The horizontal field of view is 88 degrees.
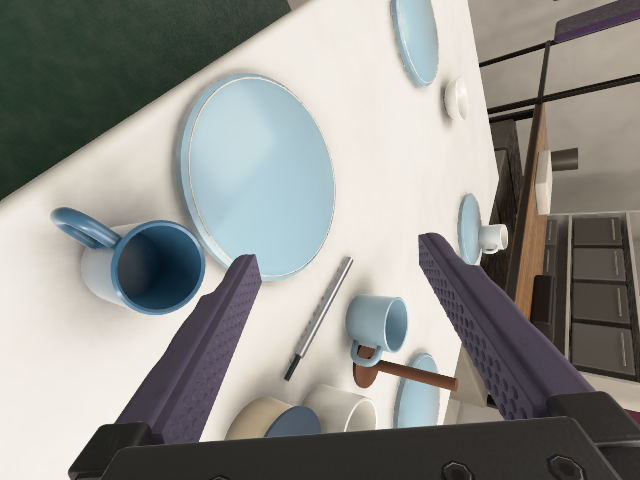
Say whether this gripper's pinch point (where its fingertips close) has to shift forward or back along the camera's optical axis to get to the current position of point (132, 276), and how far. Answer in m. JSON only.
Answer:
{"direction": "forward", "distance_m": 0.120}

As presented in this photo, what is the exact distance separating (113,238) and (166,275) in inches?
3.12

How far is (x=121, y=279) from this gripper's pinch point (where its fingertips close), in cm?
21.2

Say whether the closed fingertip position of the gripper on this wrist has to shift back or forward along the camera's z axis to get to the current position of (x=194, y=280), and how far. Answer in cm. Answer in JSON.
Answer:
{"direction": "forward", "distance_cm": 10.2}

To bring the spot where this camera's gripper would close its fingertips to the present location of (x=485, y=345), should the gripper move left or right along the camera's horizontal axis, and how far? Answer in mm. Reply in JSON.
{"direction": "right", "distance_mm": 37}

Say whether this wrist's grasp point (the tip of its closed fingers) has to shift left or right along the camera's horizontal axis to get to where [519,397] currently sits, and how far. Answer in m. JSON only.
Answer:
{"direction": "right", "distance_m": 0.036}

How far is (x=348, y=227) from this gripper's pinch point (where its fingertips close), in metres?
0.40

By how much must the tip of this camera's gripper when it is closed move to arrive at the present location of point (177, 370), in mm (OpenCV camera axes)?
(-49, 27, -75)

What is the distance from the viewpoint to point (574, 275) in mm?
2849

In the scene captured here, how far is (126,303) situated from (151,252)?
85 millimetres

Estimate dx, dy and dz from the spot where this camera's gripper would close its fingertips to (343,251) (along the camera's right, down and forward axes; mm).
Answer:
(31, 10, 384)

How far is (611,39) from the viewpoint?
3160mm

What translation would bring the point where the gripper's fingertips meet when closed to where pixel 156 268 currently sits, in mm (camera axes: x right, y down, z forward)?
(-159, 17, 136)

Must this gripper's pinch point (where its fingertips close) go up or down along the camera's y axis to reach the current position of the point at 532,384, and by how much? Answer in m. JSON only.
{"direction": "down", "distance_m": 0.023}

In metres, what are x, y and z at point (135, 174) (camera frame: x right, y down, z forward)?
(-0.165, -0.059, 0.296)

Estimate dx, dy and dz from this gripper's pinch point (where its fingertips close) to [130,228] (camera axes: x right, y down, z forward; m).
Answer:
(-0.142, -0.018, 0.065)

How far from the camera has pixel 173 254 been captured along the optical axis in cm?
29.2

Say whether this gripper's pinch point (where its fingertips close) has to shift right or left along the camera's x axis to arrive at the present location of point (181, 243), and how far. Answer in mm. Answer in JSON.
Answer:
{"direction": "left", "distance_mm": 125}

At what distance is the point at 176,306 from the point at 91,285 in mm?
68

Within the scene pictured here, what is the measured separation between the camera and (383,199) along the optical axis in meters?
0.66
